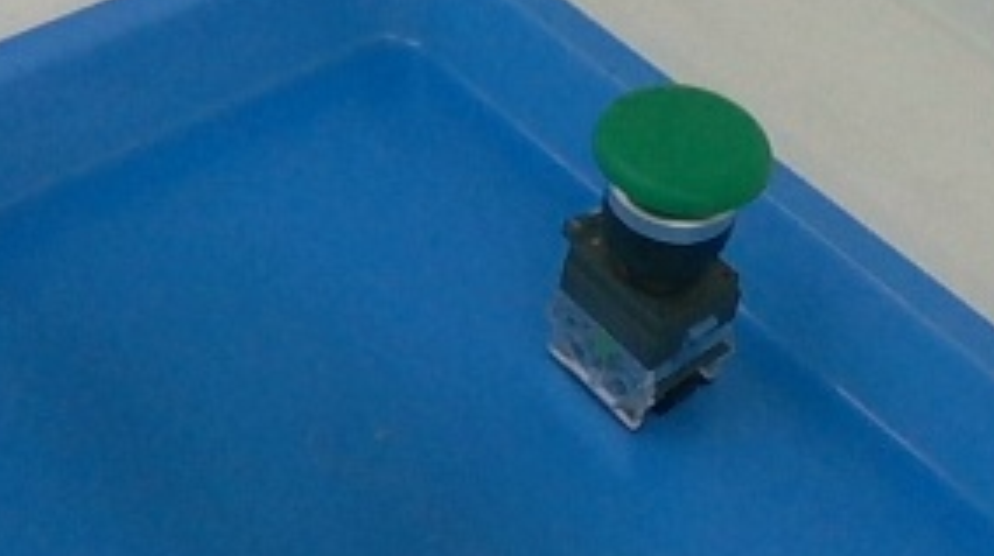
Suppose a toy car drives from the tray @ [75, 442] straight to the photo's left side. Does it have to cross the middle of the photo?
no
If you stood in front of the camera looking at it, would the green button @ [680, 152] be on your right?
no
If the image were mistakenly rotated 180 degrees, which side of centre would the tray @ [75, 442] land on, right or left?
right
